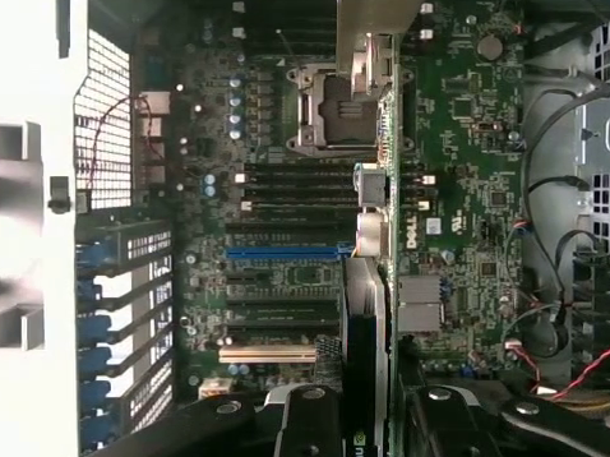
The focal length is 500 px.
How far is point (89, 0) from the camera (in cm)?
27.4
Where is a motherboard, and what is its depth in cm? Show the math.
Pixel: (262, 142)
Opposite edges: (152, 202), (517, 184)
Size in pixels = sqrt((517 - 152)^2 + (202 - 184)^2) = 365 px
Real size: about 29.5 cm
Depth = focal length * real size / size in pixels = 500 * 29.5 / 365 = 40.4 cm
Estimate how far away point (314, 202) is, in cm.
40.5
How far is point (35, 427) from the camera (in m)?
0.42
